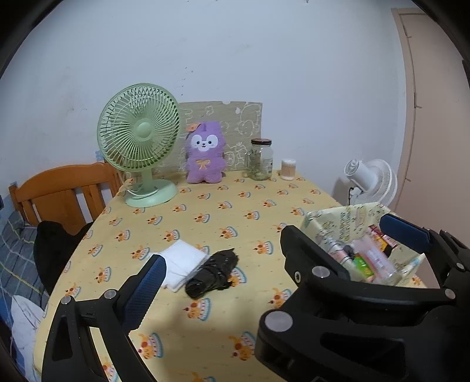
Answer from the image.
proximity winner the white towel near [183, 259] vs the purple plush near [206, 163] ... the white towel
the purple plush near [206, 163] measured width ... 12.4 cm
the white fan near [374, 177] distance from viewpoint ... 64.9 cm
